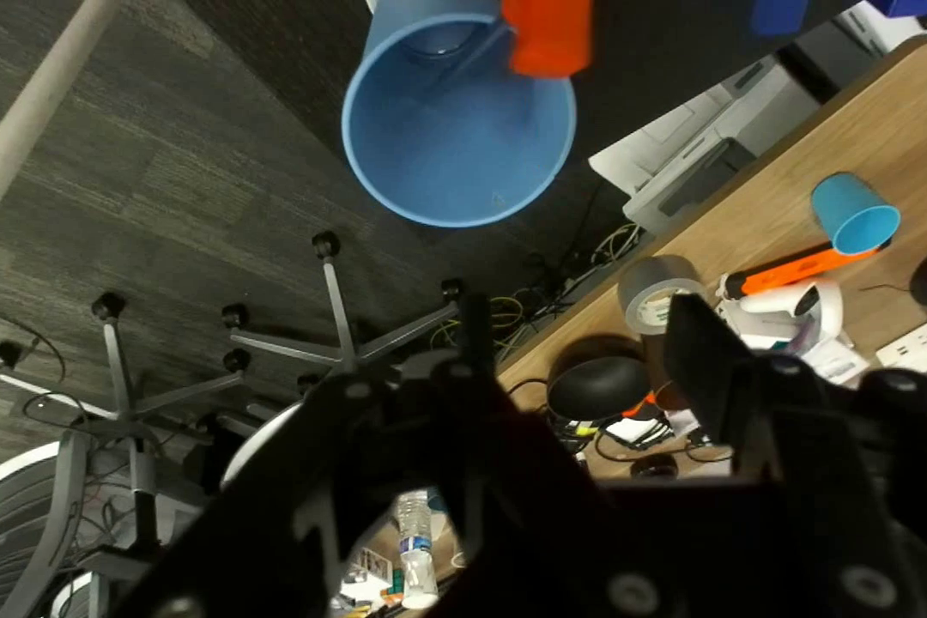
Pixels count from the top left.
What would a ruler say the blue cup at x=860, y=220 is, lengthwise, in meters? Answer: around 0.103 m
